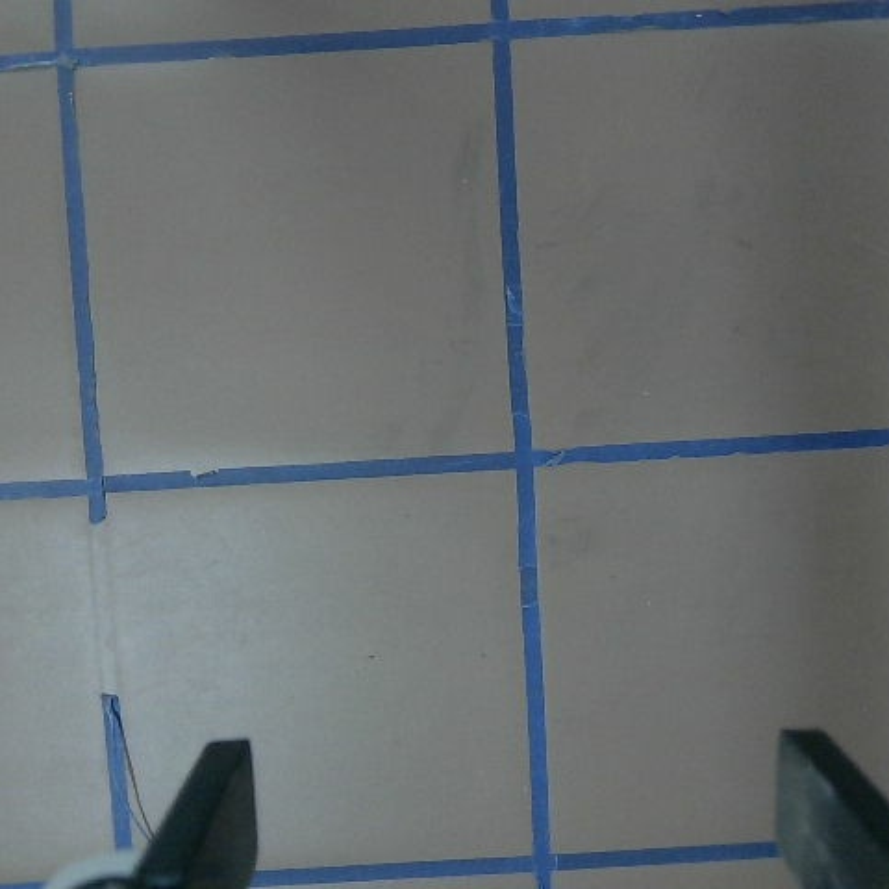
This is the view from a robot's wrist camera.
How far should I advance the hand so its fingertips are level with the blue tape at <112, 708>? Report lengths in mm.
330 mm.
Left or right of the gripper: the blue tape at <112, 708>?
Left.
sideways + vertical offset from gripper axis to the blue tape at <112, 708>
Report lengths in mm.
209 mm left, 134 mm down.
